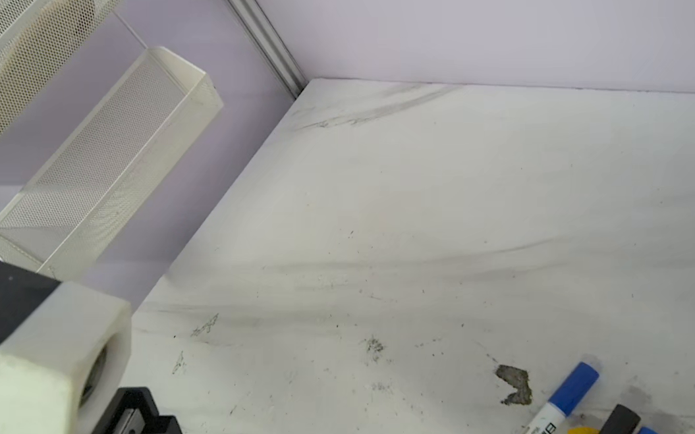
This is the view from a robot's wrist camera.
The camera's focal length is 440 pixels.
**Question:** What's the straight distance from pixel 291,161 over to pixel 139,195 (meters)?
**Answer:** About 0.227 m, straight-line.

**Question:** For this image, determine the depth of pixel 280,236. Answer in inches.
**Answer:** Its depth is about 22.8 in.

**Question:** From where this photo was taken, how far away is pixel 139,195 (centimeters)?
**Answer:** The depth is 54.0 cm.

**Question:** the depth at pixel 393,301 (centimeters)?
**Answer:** Depth: 43.5 cm.

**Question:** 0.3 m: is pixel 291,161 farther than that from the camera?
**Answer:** Yes

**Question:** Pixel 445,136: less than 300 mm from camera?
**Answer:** No

